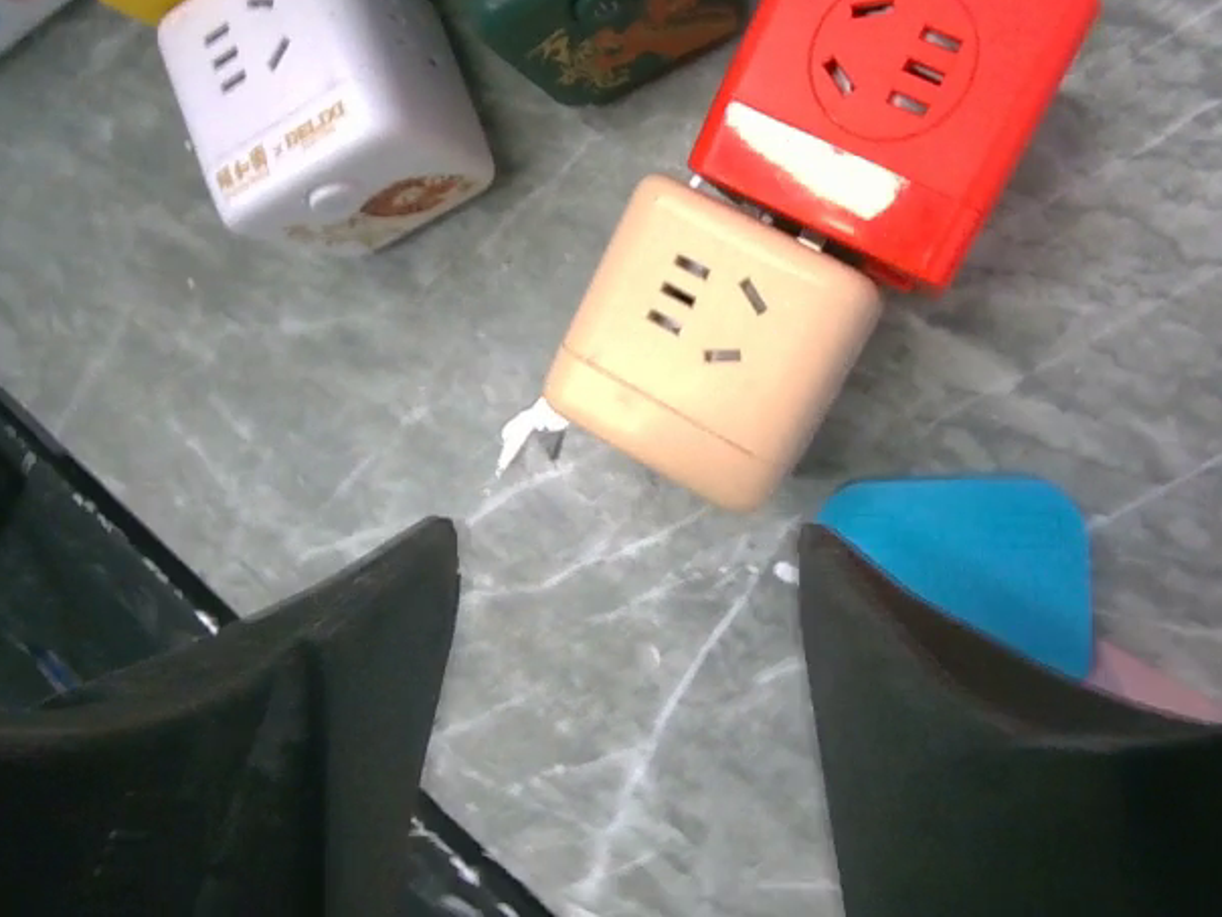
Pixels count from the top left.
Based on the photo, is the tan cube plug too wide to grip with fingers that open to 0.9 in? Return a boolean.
true
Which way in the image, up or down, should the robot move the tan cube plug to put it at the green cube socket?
up
